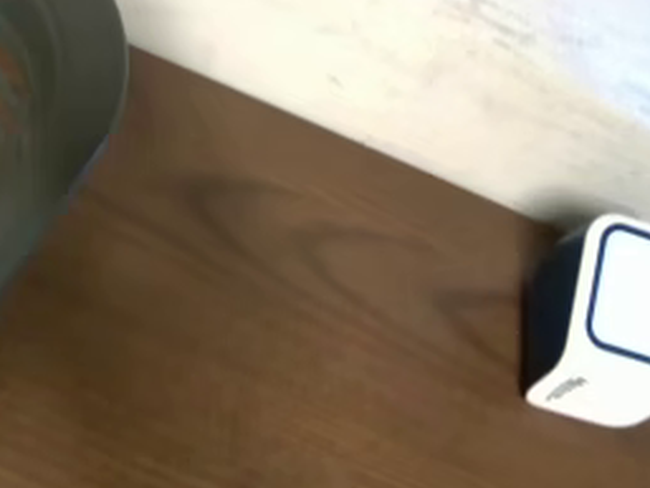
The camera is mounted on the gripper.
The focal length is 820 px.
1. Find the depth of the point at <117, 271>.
50.9 centimeters.
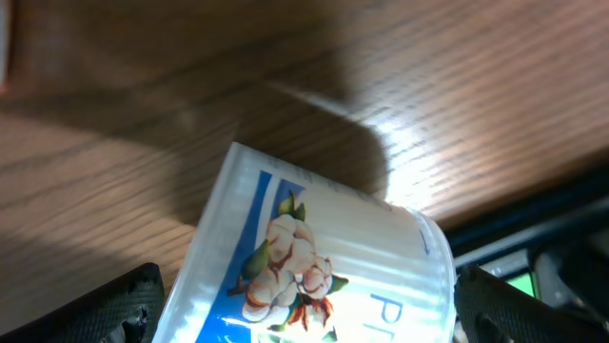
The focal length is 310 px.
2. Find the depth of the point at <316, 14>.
11.2 centimeters.
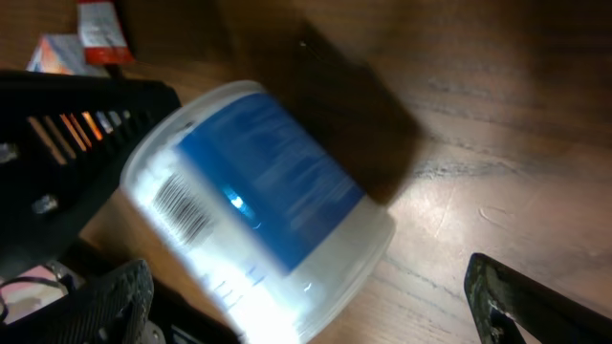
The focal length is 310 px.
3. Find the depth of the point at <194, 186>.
10.5 centimeters.
